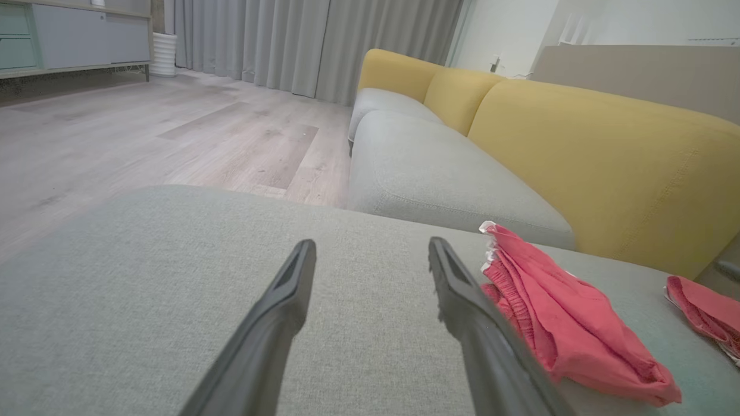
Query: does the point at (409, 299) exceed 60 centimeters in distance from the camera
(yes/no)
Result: no
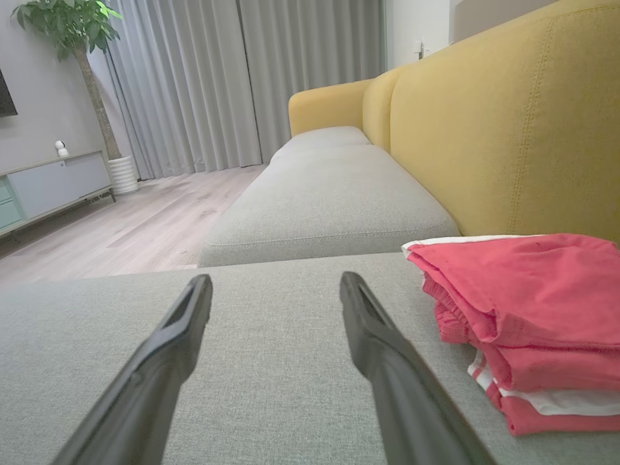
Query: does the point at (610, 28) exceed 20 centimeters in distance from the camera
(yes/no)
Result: yes
